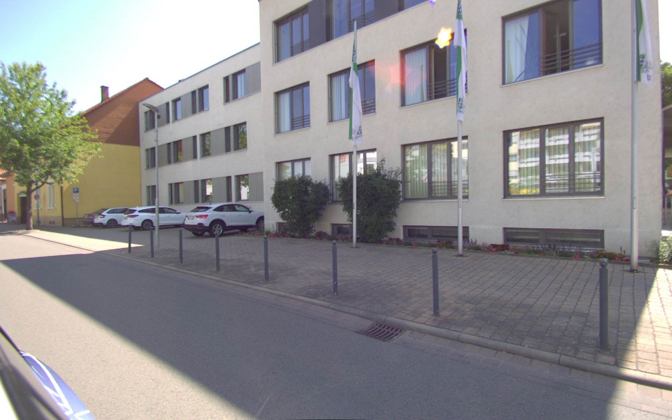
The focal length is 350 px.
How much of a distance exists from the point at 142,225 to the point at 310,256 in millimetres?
16001

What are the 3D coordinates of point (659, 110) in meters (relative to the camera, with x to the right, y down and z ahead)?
(7.57, -2.20, 8.05)

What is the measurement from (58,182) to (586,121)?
3002 centimetres

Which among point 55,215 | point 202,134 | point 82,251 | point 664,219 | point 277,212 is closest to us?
point 664,219

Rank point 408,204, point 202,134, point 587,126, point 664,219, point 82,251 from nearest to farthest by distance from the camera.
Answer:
point 664,219 → point 587,126 → point 408,204 → point 82,251 → point 202,134

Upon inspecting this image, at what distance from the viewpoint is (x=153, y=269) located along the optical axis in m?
8.97

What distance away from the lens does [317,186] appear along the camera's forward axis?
1328 cm

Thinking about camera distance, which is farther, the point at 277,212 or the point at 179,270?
the point at 277,212

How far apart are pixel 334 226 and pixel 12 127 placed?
74.2 ft

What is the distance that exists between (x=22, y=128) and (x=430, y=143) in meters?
30.3

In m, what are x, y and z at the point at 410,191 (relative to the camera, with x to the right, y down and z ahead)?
(2.91, -0.61, 12.87)

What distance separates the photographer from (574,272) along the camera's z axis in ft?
22.3

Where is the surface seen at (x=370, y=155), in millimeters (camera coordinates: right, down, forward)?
(1576, -2032, 13720)

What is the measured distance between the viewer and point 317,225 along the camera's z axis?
1493 centimetres

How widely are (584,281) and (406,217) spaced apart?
20.8 ft

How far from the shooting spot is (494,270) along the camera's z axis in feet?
23.8

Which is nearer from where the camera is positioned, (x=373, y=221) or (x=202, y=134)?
(x=373, y=221)

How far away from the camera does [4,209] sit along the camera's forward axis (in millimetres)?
45055

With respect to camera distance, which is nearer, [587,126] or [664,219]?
[664,219]

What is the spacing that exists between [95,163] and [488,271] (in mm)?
32770

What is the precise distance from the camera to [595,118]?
353 inches

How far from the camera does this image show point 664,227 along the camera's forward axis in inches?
317

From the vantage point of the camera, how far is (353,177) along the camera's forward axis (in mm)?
11778
